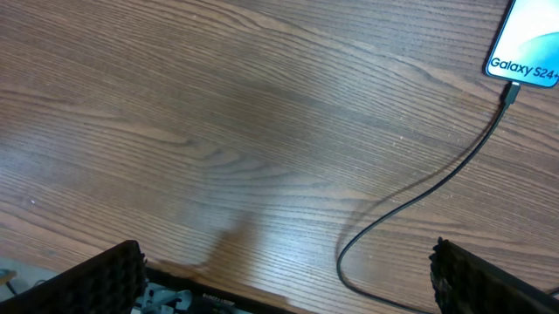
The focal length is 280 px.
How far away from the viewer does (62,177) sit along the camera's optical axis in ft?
1.245

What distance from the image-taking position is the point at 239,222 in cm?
37.7

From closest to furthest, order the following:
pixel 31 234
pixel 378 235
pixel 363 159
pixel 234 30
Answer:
pixel 234 30, pixel 363 159, pixel 378 235, pixel 31 234

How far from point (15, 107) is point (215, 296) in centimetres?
35.5

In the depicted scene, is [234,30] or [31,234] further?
[31,234]

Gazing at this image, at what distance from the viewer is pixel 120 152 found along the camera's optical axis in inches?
14.31

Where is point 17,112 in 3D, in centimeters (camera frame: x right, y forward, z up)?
(-33.7, 36.0, 5.9)

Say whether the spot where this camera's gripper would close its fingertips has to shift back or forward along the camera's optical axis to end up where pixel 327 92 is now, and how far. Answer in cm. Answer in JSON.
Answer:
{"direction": "forward", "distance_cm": 23.0}

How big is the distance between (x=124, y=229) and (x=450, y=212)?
1.419 feet

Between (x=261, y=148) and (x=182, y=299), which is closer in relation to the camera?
(x=261, y=148)

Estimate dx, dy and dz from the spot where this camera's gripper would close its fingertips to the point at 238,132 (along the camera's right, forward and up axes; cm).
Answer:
(-4.9, 25.0, 6.5)

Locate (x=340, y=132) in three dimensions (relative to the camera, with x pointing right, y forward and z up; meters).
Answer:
(0.071, 0.336, 0.030)

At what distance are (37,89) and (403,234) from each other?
496mm

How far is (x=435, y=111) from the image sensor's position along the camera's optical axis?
32.1 cm

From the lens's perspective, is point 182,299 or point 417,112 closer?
point 417,112

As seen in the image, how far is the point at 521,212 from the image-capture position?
1.129 ft

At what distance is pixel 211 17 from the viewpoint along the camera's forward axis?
31.3cm

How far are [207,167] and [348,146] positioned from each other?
0.582ft

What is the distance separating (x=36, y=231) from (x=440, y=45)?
582 millimetres

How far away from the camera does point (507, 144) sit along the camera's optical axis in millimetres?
325

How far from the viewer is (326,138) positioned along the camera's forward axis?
13.34 inches

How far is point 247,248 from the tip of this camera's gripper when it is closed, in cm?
30.7

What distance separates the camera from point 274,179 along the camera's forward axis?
35.7 centimetres

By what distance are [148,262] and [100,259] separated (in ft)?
1.241

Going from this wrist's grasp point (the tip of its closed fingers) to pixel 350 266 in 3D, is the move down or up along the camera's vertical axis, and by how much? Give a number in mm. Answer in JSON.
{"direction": "down", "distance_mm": 113}

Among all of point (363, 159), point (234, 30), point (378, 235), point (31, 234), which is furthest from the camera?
point (31, 234)

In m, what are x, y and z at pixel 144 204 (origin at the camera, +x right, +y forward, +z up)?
(-0.183, 0.381, -0.063)
